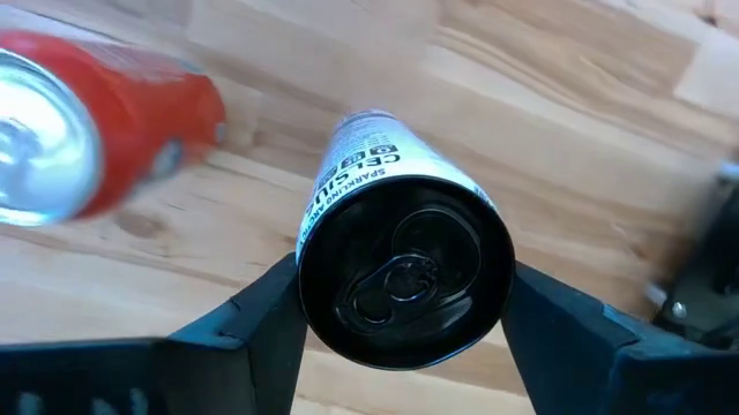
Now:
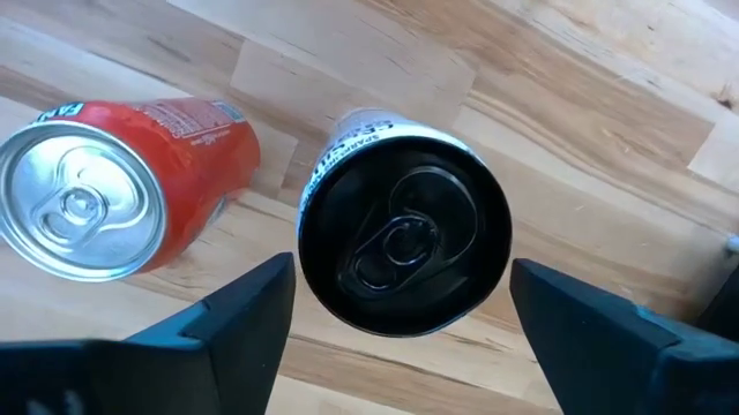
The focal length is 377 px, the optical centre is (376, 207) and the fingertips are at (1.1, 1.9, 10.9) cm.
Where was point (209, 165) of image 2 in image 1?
[157, 111]
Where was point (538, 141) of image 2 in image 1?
[512, 75]
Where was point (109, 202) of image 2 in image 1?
[37, 139]
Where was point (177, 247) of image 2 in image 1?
[118, 195]
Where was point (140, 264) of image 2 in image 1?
[72, 210]
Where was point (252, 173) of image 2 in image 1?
[216, 129]
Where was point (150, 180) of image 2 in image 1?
[86, 121]
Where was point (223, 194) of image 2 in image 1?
[176, 144]
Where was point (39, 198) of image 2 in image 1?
out of view
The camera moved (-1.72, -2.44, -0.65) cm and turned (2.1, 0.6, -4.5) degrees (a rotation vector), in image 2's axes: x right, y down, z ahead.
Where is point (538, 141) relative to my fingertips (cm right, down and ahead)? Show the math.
Match in image 1: (512, 75)
Lens distortion: small
With the camera's turn undone = (512, 75) rotated by (-2.1, -0.6, 4.5) degrees = (515, 101)
Parallax in y = 101 - 141 = -40 px
Pixels from centre = 101 - 207 = -106 px
Depth = (focal length · move down - pixels from centre · move ahead) / parallax = (377 · (-2.44) - (-106) · (-0.65)) / (-40) = (-919.88 - 68.9) / (-40) = -988.78 / (-40) = 24.7 cm
Right of the camera = (x - centre x) · depth / focal length = (538 - 376) · 24.7 / 377 = 10.6 cm
Down from the camera = (y - centre y) · depth / focal length = (141 - 207) · 24.7 / 377 = -4.3 cm
Offset = (right, down, depth) - fingertips = (10.6, -4.3, 24.7) - (1.1, 1.9, 10.9) = (9.5, -6.2, 13.8) cm
Would the fingertips close on that exact spot? no
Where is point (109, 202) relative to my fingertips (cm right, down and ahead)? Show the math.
Match in image 1: (37, 139)
Lens distortion: small
With the camera's turn undone = (37, 139) rotated by (-2.1, -0.6, 4.5) degrees = (38, 126)
Parallax in y = 126 - 202 = -76 px
Pixels from centre = 126 - 207 = -81 px
Depth = (focal length · move down - pixels from centre · move ahead) / parallax = (377 · (-2.44) - (-81) · (-0.65)) / (-76) = (-919.88 - 52.65) / (-76) = -972.53 / (-76) = 12.8 cm
Right of the camera = (x - centre x) · depth / focal length = (109 - 376) · 12.8 / 377 = -9.1 cm
Down from the camera = (y - centre y) · depth / focal length = (202 - 207) · 12.8 / 377 = -0.2 cm
Offset = (right, down, depth) - fingertips = (-9.1, -0.2, 12.8) - (1.1, 1.9, 10.9) = (-10.2, -2.1, 1.9) cm
Would the fingertips close on that exact spot? no
